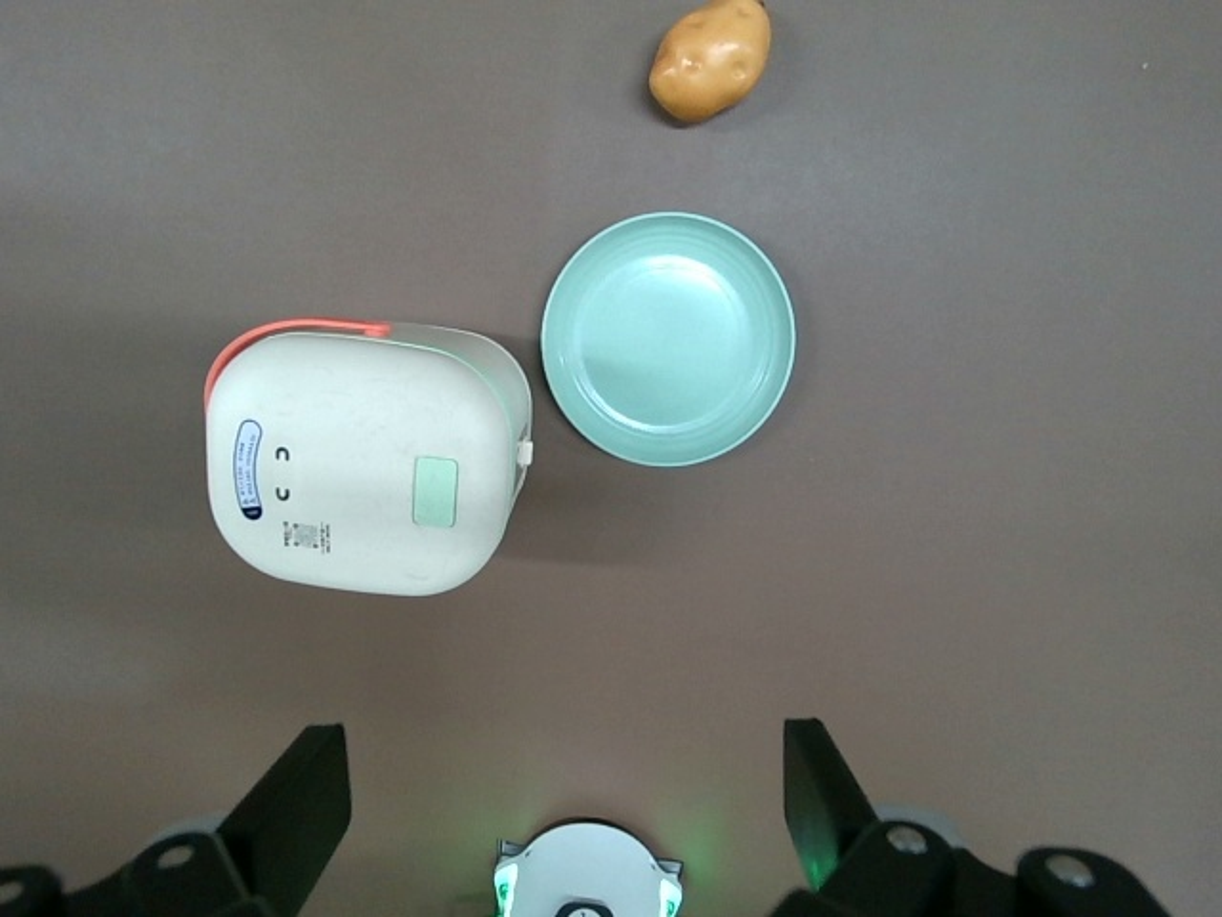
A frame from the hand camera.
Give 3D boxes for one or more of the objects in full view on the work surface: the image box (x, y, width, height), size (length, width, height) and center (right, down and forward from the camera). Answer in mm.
1. white rice cooker: [204, 319, 329, 277], [186, 161, 188], [-150, -18, 533] mm
2. turquoise plate: [540, 212, 254, 254], [194, 192, 18], [45, -94, 593] mm

